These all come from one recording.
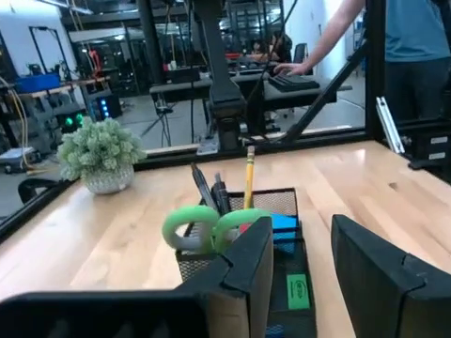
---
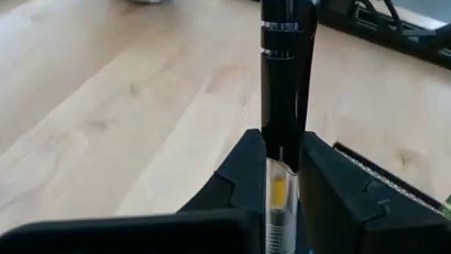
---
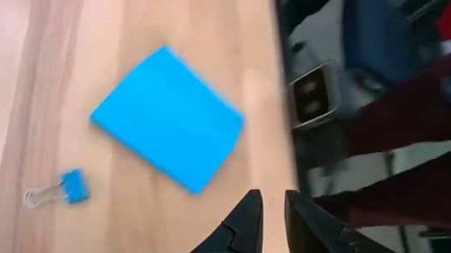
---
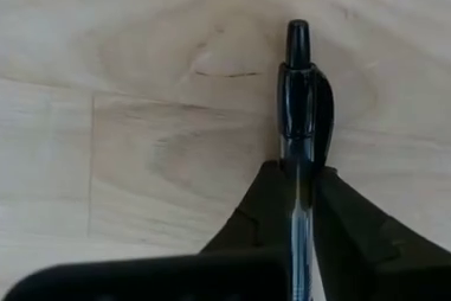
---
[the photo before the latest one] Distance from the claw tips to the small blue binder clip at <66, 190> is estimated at 11 centimetres.
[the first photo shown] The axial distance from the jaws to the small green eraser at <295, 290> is 15 centimetres.
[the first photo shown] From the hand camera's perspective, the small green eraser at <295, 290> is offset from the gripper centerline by 16 centimetres down.
